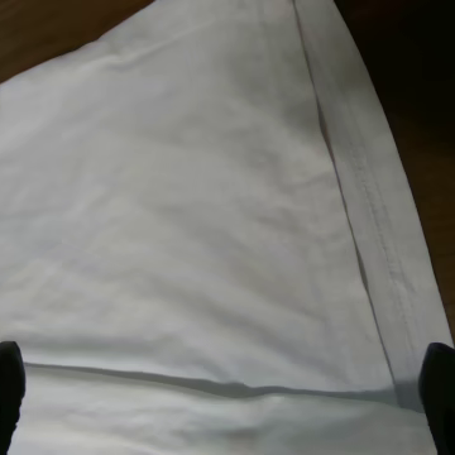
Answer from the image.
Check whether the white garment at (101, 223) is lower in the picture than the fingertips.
No
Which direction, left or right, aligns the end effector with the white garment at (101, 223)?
Left
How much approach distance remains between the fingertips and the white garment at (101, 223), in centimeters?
15.6 cm
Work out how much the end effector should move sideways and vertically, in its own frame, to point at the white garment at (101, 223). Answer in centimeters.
7.3 cm left and 3.1 cm down
